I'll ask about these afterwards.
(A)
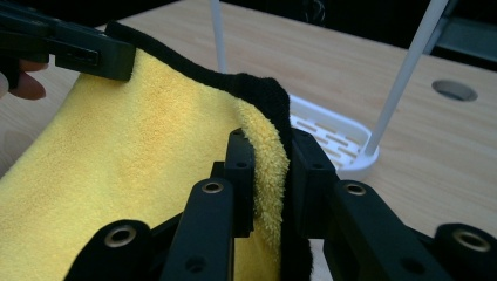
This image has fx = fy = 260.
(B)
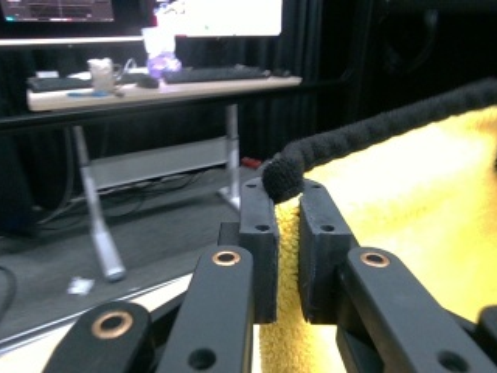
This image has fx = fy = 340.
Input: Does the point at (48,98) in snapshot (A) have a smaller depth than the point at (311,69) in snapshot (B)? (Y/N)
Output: Y
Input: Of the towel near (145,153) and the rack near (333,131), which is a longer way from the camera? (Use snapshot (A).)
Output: The rack
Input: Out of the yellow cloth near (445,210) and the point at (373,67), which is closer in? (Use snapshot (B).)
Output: The yellow cloth near (445,210)
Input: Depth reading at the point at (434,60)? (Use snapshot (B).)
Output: 122.0 cm
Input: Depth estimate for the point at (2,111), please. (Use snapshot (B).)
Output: 117.0 cm
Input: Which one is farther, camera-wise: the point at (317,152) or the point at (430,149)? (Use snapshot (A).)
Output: The point at (430,149)
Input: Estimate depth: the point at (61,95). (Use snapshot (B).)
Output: 106.3 cm
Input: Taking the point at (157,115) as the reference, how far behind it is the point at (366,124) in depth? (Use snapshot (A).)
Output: 11.7 cm
